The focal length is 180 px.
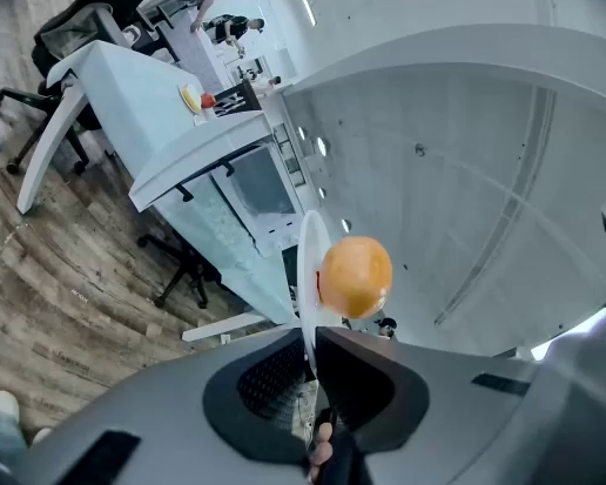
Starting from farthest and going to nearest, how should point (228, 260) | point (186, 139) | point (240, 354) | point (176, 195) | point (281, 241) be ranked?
1. point (281, 241)
2. point (228, 260)
3. point (176, 195)
4. point (186, 139)
5. point (240, 354)

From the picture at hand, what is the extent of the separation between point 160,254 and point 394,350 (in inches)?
55.50

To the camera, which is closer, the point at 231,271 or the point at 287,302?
the point at 231,271

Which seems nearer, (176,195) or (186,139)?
(186,139)

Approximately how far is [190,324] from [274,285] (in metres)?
0.791

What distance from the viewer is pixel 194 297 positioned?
3.947 feet

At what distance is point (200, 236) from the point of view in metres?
0.483

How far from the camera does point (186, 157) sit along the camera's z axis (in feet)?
0.677

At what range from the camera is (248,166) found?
22.67 inches

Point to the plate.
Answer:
[309,271]

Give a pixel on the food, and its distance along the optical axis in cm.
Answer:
(354,276), 13.1 cm

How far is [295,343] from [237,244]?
21.64 inches

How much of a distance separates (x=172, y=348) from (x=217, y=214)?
91.5 cm

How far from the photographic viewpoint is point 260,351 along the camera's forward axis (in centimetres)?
7.7

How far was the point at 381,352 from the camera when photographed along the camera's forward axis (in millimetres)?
70

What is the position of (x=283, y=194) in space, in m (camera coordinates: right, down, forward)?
(-0.078, -0.194, 0.698)

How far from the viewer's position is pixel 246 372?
0.062m

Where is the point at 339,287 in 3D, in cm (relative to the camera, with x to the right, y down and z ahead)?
(2.8, 3.4, 13.2)

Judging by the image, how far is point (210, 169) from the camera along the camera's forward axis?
51.4 cm
